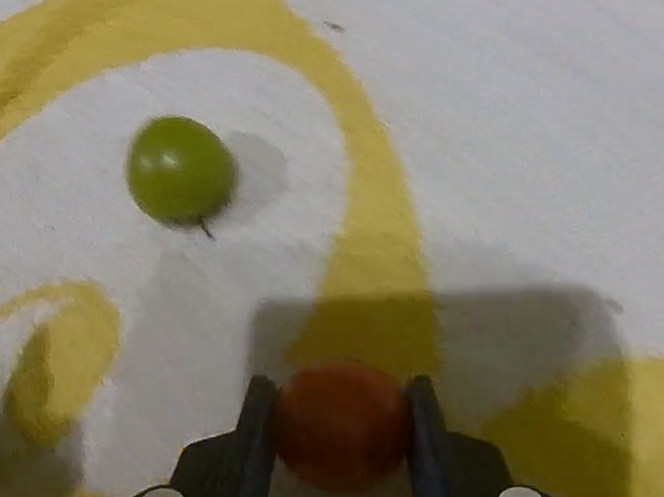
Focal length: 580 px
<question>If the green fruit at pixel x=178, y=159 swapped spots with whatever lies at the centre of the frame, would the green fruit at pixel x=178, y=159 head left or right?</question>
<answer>Right.</answer>
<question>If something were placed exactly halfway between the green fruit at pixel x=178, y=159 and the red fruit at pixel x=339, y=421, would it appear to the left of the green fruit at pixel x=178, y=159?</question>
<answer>No.</answer>
